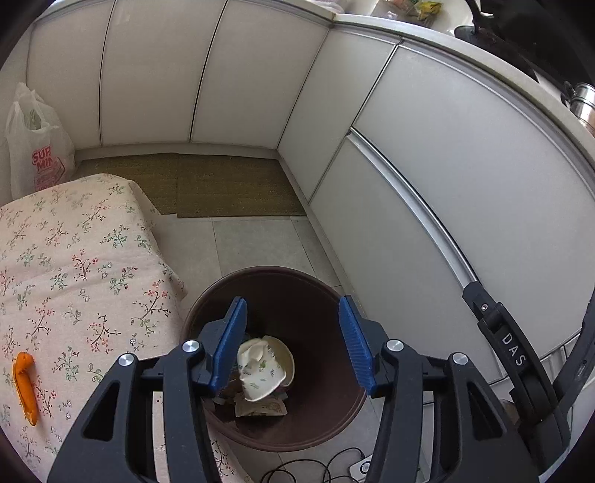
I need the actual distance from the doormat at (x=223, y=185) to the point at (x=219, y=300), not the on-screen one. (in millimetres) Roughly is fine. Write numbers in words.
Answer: six hundred fifty-one millimetres
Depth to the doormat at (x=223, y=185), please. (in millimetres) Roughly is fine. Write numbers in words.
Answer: eight hundred forty-one millimetres
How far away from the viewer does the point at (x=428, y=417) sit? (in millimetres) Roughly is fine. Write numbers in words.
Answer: three hundred fifty-nine millimetres
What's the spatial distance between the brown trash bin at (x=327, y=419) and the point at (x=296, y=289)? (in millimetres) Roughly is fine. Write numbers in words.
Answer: two hundred twelve millimetres
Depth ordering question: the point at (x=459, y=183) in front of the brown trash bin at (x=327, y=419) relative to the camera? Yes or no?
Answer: no
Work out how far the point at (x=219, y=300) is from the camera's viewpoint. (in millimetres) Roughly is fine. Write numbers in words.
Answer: two hundred ninety-two millimetres
